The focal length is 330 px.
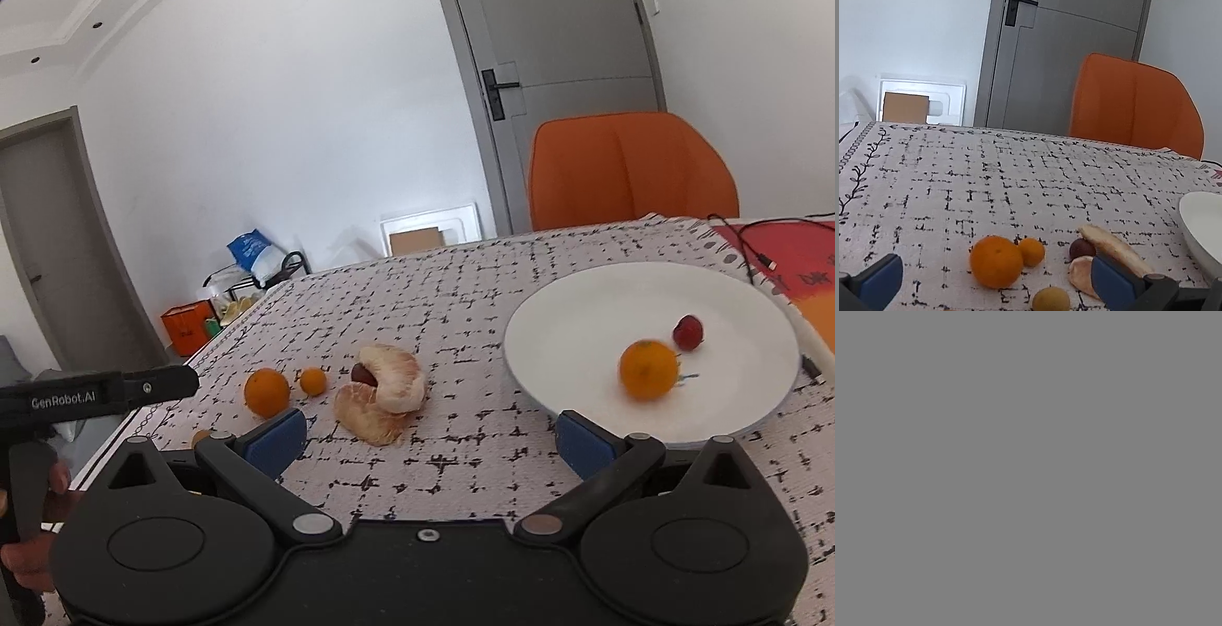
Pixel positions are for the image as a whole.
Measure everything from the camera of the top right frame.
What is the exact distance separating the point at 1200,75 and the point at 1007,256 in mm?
1417

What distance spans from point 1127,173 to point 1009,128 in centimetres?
139.9

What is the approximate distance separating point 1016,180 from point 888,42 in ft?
4.899

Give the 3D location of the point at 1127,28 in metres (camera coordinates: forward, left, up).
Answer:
(1.766, -0.579, 0.750)

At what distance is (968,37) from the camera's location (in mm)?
1630

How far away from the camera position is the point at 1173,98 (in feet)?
3.084

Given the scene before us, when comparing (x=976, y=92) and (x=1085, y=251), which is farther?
(x=976, y=92)

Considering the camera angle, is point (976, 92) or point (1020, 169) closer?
point (1020, 169)

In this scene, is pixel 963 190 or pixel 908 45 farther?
pixel 908 45

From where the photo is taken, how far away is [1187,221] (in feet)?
1.175

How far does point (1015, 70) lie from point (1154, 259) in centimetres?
155.3

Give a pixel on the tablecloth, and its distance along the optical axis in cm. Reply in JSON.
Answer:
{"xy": [958, 185], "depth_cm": 37.3}

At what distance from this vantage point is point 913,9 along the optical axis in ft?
4.953

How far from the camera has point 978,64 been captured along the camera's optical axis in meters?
1.703

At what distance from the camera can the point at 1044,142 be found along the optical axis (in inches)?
22.08

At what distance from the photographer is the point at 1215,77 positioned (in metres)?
1.222

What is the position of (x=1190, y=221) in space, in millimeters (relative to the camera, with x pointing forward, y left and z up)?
(364, -199, -77)

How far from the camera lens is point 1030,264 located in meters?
0.275
